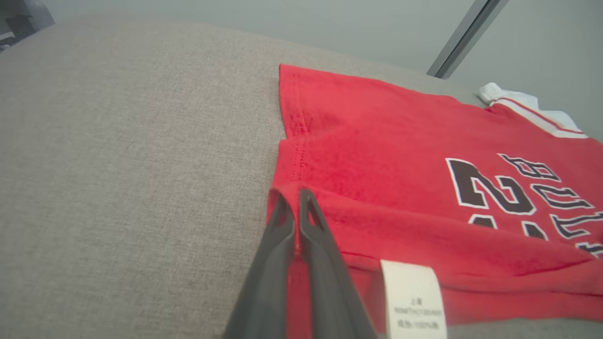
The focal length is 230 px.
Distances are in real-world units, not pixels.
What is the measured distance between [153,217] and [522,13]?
790 millimetres

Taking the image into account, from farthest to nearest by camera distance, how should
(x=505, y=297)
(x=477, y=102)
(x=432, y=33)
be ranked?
(x=432, y=33) > (x=477, y=102) > (x=505, y=297)

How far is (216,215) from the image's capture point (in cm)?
13.9

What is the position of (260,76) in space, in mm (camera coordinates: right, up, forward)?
(-42, 106, 234)

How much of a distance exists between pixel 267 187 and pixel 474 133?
0.742 feet

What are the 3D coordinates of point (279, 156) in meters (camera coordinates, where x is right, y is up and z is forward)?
(-0.015, 0.017, 0.164)

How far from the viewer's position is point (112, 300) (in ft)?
0.355

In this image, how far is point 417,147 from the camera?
0.650 ft

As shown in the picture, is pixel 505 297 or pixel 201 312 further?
pixel 505 297

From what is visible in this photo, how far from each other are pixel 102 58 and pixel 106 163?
139mm

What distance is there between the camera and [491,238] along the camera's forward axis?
135mm

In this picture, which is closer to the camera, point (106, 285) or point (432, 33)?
point (106, 285)

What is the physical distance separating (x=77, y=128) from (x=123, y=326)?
0.459 ft

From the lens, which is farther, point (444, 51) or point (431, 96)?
point (444, 51)

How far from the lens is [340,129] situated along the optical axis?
181mm

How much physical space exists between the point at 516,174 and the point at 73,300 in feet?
1.113

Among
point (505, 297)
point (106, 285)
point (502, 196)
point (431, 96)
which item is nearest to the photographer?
point (106, 285)

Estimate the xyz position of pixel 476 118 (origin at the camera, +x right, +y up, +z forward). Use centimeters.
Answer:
(19.9, 7.0, 25.7)

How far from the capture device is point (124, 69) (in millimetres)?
205

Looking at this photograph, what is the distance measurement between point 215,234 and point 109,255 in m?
0.054

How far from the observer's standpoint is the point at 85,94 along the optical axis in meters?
0.178

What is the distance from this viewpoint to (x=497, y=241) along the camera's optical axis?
136 mm

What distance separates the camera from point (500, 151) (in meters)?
0.232
